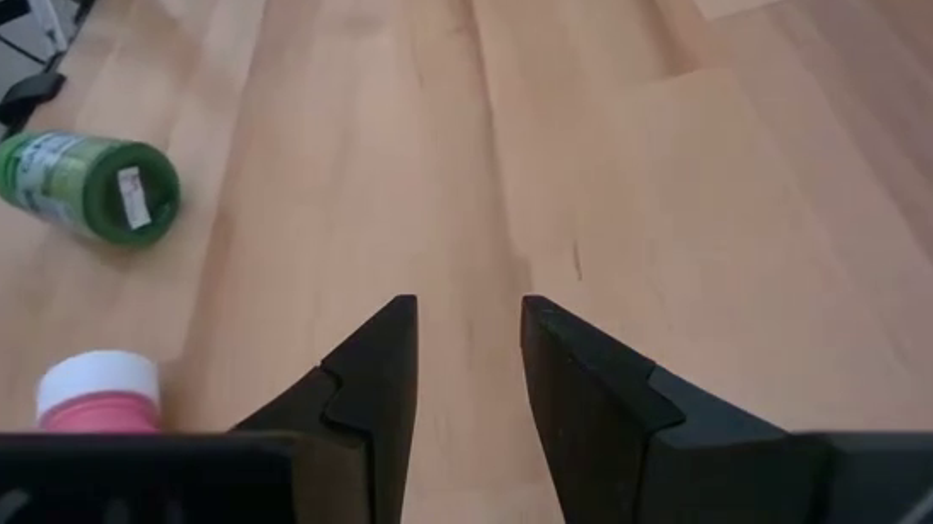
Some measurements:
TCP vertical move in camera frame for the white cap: down
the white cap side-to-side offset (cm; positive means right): -12
